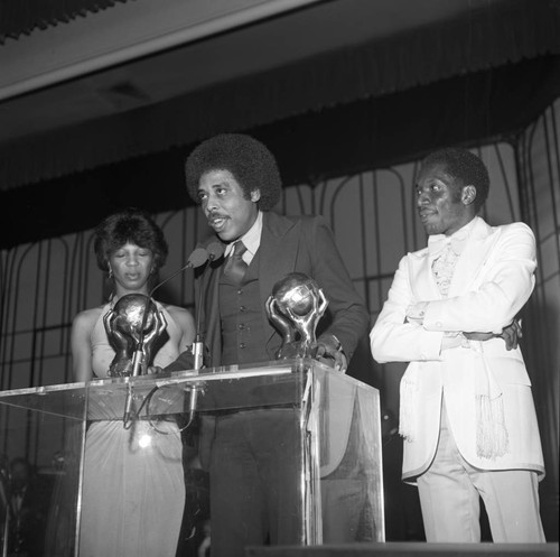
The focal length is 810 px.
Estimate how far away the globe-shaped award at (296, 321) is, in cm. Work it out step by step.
Endpoints: (296, 272), (296, 357)
Physical size ≈ 25.8 cm
Apparent size = 357 - 272 = 85 px
Distance = focal length × physical size / apparent size = 810 × 25.8 / 85 = 245.9 cm
